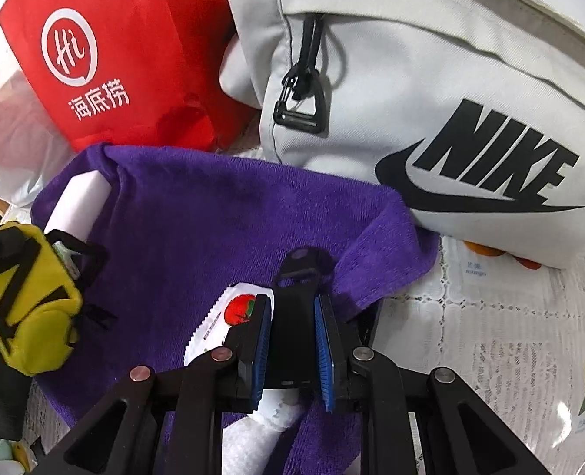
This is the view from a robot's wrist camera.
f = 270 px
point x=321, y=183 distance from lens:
6.2 inches
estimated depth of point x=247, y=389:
2.7 inches
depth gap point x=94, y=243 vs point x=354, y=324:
2.8 inches
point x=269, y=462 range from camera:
3.7 inches
